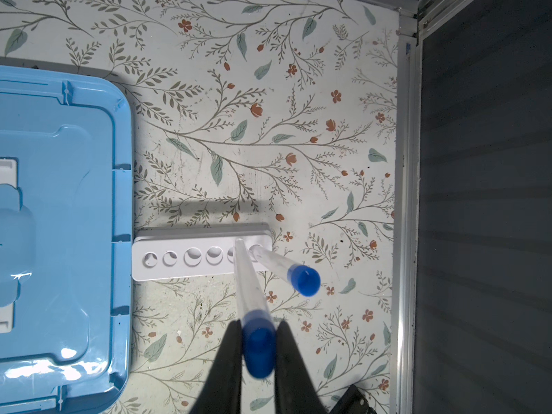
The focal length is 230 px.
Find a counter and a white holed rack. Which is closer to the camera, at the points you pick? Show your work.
Counter: pixel (298, 143), depth ≈ 31.2 cm
White holed rack: pixel (155, 274), depth ≈ 22.6 cm
Compare the depths: 22.6 < 31.2
Closer to the camera: white holed rack
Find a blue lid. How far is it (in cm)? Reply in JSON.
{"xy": [30, 215], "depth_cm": 24.3}
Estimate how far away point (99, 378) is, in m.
0.254
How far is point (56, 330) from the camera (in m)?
0.245
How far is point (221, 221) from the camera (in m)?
0.289
